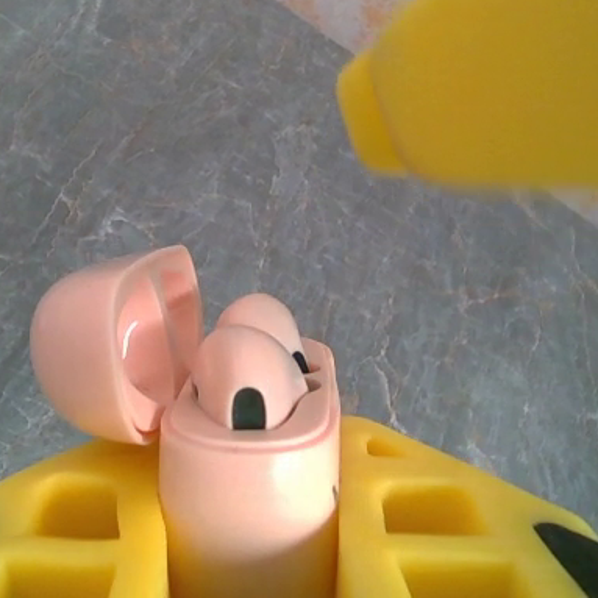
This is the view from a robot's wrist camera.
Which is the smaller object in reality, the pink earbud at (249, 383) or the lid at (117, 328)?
pink earbud
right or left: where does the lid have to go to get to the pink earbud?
right
